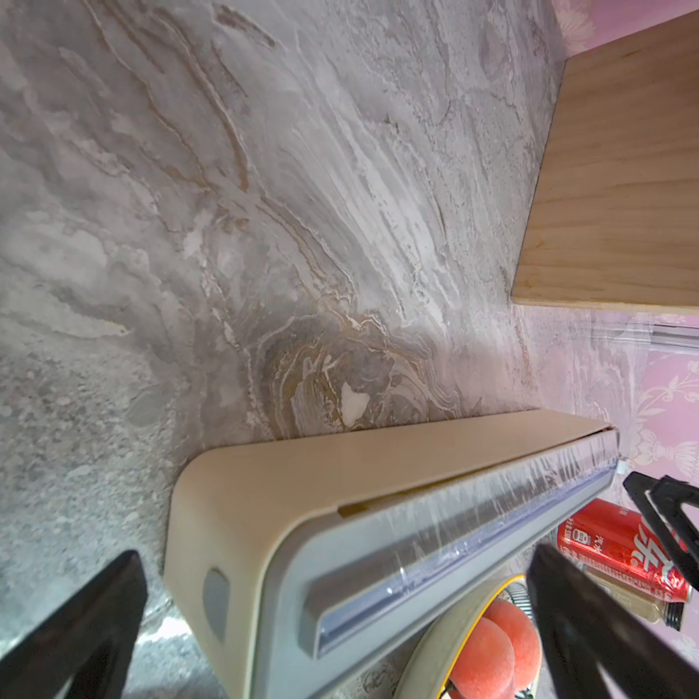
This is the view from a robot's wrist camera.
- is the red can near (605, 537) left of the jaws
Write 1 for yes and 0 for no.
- 0
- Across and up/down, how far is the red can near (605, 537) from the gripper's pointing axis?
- It's 26.7cm right and 25.2cm down.
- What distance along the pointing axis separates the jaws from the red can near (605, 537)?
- Estimated 20.6cm.
